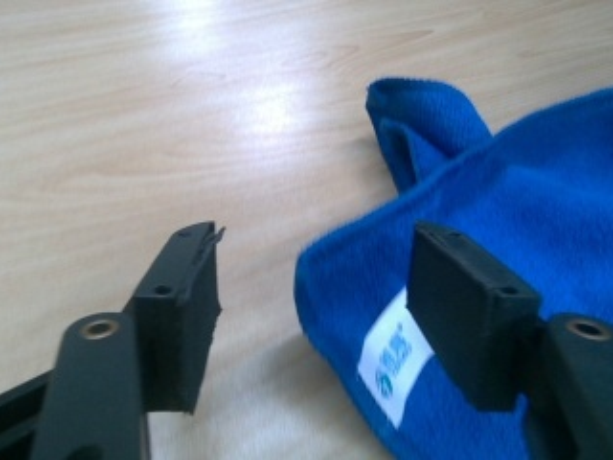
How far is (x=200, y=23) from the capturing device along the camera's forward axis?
273mm

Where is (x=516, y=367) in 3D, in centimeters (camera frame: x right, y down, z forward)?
(3.6, 2.4, 7.5)

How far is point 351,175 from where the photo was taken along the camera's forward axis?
196 millimetres

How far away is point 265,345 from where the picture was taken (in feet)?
0.443

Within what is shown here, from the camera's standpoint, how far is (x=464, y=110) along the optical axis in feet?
0.583

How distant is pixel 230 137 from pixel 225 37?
0.103m

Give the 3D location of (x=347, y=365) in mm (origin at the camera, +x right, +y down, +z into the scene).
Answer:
(12, 41, 129)

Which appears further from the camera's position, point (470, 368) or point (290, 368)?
point (290, 368)

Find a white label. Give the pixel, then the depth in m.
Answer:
(391,361), 0.132 m

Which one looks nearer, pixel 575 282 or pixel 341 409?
pixel 341 409

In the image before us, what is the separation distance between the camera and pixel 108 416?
0.048 meters

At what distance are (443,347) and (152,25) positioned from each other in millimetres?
269

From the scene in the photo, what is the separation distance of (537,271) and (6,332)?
0.190 metres

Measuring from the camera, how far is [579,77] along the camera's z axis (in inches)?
11.68

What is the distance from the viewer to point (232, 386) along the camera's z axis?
0.410 feet

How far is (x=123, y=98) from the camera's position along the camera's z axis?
20.8 centimetres

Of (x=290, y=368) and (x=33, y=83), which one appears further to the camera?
(x=33, y=83)

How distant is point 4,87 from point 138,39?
0.084 metres
